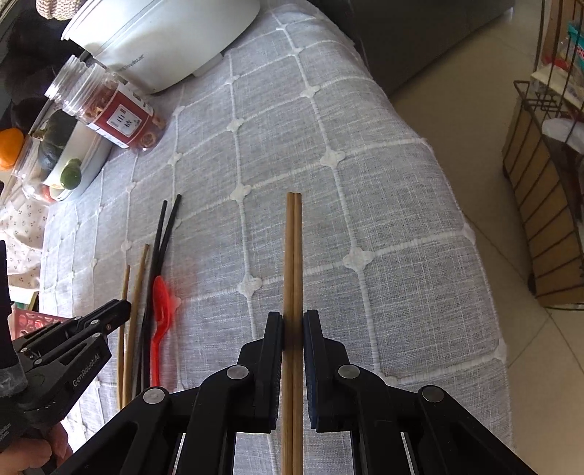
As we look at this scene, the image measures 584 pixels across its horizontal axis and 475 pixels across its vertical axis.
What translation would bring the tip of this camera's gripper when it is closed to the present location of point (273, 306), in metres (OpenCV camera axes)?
(-0.013, 0.001, 0.033)

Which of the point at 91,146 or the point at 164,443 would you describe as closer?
the point at 164,443

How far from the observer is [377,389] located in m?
0.07

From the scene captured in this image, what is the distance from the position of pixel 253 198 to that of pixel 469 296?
0.15 meters

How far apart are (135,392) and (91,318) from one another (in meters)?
0.08

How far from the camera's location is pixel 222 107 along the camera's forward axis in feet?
0.76

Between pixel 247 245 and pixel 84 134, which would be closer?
pixel 247 245

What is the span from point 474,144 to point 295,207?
50.5cm

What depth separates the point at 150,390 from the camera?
66 mm

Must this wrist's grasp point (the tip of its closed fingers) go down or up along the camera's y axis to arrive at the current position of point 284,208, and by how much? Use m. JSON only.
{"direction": "up", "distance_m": 0.061}

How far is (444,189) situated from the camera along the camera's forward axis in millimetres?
144

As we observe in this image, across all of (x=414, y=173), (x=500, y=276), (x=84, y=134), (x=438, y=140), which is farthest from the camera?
(x=438, y=140)

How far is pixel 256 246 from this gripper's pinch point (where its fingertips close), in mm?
65

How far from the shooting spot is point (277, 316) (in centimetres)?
11.3

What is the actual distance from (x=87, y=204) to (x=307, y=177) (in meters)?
0.33

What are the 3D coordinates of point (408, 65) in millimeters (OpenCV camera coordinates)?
(242, -374, 424)

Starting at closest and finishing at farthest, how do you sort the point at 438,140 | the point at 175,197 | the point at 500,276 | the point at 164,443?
1. the point at 164,443
2. the point at 175,197
3. the point at 500,276
4. the point at 438,140

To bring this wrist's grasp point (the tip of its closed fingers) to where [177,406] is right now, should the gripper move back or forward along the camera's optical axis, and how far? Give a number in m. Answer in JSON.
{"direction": "back", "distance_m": 0.063}

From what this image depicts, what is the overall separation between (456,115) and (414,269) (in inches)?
20.68

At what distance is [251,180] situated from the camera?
0.637 ft

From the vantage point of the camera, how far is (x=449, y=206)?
13.9 centimetres

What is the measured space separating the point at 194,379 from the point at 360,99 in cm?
24.2

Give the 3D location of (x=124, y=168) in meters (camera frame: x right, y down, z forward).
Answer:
(-0.213, -0.097, 0.280)

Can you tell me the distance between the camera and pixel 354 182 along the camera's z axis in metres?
0.16

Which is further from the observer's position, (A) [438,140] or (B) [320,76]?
(A) [438,140]

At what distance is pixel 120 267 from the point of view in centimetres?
23.4

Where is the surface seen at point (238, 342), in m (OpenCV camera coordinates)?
(-0.035, 0.064, 0.164)
